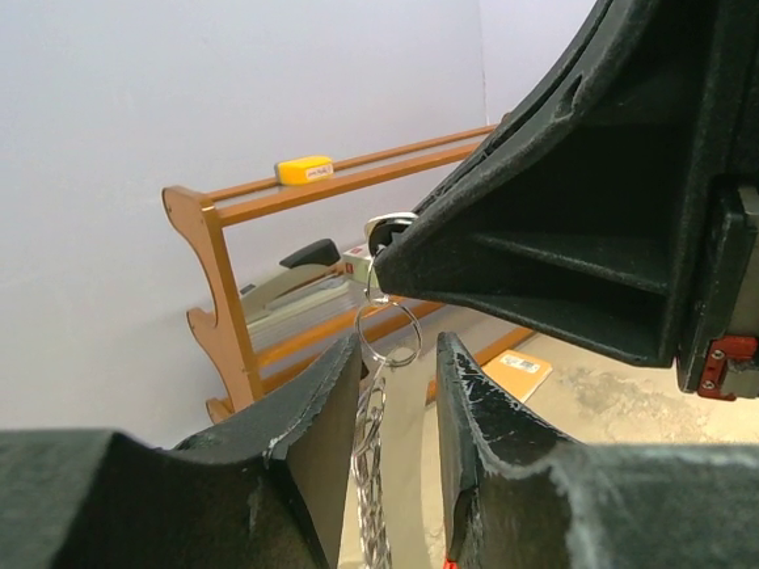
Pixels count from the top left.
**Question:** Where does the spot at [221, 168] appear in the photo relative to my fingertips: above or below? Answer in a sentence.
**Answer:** The spot at [221, 168] appears above the fingertips in the photo.

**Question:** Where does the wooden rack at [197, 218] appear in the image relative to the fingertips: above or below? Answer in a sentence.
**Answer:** In the image, the wooden rack at [197, 218] is above the fingertips.

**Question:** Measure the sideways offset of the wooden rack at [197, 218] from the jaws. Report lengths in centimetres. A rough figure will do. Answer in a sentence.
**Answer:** My estimate is 17 cm left.

